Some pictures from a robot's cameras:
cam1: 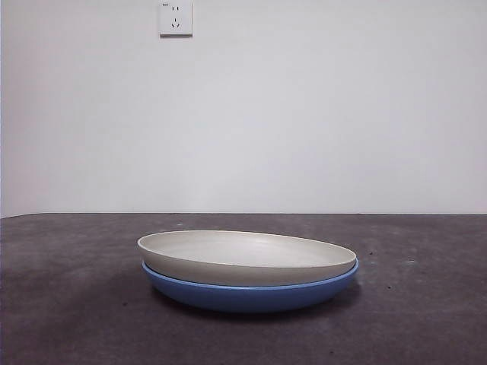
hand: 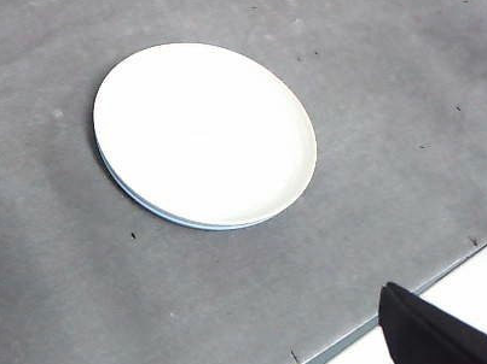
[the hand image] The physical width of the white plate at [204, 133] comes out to 8.2in.
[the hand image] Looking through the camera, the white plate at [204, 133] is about 20.1in away.
